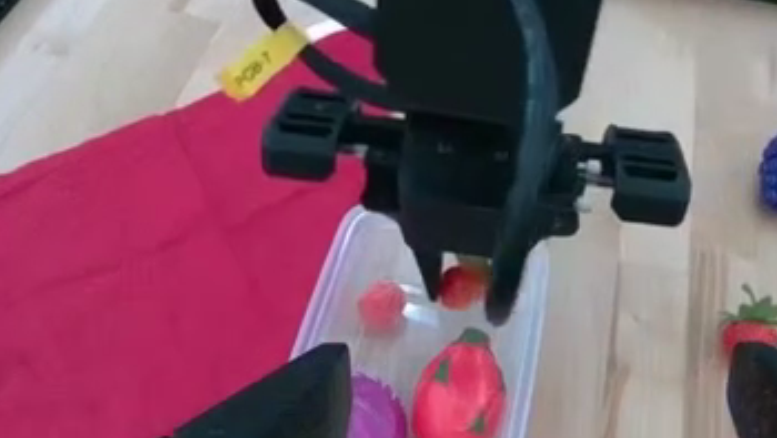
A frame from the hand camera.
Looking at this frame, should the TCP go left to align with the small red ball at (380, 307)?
yep

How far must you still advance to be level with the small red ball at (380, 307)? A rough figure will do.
Roughly 0.29 metres.

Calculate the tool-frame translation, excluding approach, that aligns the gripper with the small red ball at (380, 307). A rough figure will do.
0.07 metres left, 0.12 metres down.

